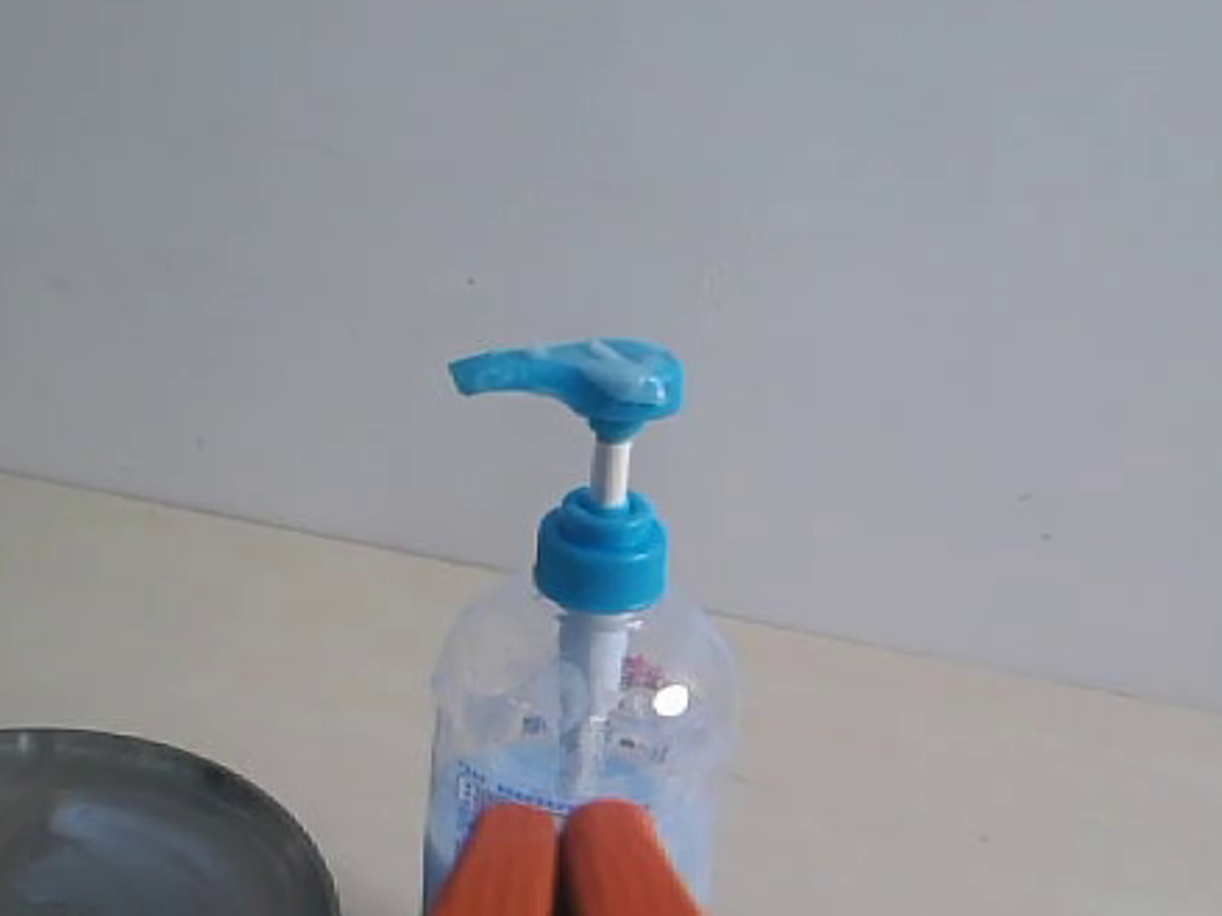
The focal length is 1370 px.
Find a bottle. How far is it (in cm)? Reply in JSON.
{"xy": [585, 686], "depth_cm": 36.4}
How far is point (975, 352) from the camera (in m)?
0.643
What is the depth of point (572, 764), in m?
0.361
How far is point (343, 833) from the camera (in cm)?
57.5
